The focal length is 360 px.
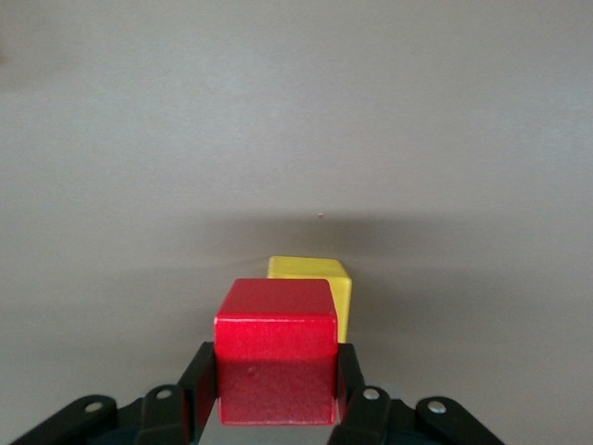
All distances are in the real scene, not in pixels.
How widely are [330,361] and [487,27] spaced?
0.223 meters

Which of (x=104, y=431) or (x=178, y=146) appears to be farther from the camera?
(x=178, y=146)

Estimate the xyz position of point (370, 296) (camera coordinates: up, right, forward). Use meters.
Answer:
(-0.049, 0.050, 0.251)

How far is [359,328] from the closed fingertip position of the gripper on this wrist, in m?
0.106

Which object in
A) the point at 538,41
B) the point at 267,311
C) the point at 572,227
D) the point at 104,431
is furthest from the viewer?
the point at 572,227

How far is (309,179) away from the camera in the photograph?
0.237 meters

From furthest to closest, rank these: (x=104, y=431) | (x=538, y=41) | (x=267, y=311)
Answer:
1. (x=538, y=41)
2. (x=267, y=311)
3. (x=104, y=431)

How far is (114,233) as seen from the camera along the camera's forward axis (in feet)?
0.787

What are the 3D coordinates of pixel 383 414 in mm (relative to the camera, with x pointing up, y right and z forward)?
(-55, 25, 104)

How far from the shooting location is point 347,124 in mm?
231

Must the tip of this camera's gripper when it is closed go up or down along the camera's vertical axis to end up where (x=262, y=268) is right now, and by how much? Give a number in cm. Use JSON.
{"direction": "up", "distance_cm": 3.3}

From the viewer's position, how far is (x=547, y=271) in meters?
0.253

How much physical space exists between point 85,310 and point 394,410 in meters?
0.224

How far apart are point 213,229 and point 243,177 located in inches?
1.59

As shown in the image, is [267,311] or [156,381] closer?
[267,311]

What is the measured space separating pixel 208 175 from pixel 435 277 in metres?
0.170

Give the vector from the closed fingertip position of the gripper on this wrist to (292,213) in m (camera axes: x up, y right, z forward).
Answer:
(0.071, 0.006, 0.077)

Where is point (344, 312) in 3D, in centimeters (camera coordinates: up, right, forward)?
(-5.0, 2.6, 20.9)

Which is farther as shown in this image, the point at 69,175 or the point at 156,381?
the point at 156,381

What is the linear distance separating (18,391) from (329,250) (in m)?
0.243

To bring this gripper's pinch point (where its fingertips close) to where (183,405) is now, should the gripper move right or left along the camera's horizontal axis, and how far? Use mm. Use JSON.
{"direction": "left", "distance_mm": 25}

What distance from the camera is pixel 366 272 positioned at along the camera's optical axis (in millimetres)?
249

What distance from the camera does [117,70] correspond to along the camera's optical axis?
0.223m

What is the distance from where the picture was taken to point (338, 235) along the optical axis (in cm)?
24.3

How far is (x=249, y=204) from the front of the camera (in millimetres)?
241

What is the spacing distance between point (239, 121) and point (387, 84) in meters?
0.098

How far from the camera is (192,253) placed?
245 mm
